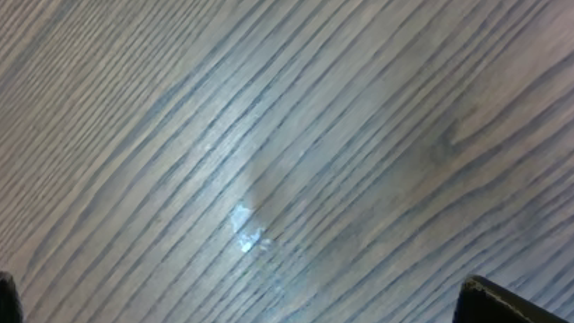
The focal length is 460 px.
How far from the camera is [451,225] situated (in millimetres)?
226

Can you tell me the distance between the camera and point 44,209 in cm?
25.1

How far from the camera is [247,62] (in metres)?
0.233

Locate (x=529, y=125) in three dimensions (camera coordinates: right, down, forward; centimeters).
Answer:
(11.0, -1.7, 21.9)

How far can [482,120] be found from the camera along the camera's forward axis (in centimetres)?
22.2

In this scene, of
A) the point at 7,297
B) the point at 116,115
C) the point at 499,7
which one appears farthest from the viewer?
the point at 116,115

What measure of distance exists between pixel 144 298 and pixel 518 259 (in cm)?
18.7

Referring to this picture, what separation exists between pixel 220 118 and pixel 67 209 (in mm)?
104

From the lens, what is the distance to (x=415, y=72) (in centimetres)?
22.4

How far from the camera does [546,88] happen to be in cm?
21.8

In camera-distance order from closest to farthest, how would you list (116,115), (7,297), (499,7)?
(7,297), (499,7), (116,115)

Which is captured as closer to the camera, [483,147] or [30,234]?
[483,147]

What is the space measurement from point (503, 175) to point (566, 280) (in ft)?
0.175

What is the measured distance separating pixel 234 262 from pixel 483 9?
6.82 inches

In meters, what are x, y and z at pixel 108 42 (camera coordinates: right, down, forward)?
(-0.100, -0.067, 0.241)

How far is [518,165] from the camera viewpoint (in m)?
0.221

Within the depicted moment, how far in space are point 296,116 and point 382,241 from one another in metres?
0.074

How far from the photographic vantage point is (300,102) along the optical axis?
231 mm

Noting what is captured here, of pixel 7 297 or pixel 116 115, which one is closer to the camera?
pixel 7 297

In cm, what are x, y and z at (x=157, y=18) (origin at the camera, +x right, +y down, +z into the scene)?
(-7.0, -7.8, 23.7)

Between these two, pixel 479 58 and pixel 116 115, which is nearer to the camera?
pixel 479 58

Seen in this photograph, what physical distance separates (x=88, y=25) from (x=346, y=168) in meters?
0.162

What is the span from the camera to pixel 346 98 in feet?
0.748
